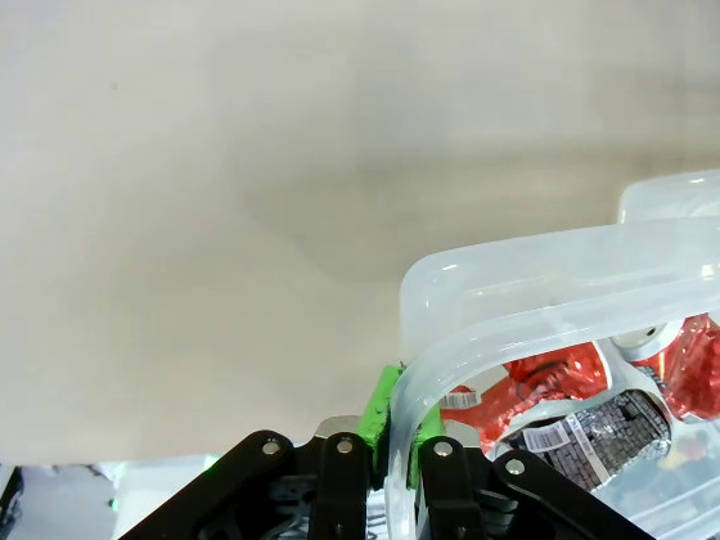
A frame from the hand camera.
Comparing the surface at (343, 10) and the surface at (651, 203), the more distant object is the surface at (651, 203).
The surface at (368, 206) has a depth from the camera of 33 cm.
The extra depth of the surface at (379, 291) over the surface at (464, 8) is 8 cm.
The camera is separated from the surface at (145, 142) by 29 cm.
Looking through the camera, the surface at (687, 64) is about 30 cm away.
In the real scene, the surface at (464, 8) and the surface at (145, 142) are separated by 24 cm, point to point.
